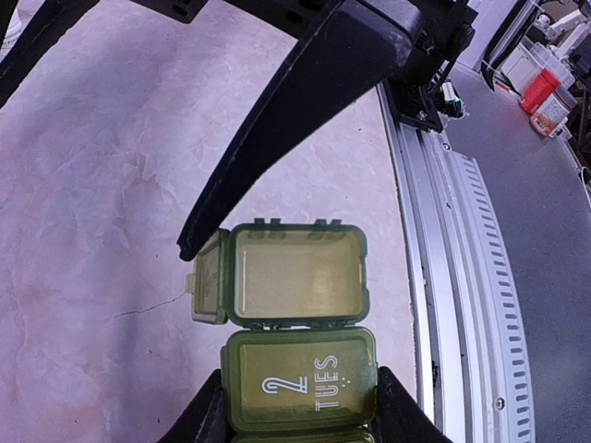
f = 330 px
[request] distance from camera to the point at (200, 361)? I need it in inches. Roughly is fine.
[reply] 7 in
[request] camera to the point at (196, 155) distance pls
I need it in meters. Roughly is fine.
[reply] 0.24 m
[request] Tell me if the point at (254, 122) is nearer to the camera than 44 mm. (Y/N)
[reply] N
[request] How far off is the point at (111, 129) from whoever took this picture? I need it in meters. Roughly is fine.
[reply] 0.23 m
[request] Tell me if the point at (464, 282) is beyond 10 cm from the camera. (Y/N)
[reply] Y
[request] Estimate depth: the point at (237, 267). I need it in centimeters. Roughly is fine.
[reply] 9 cm
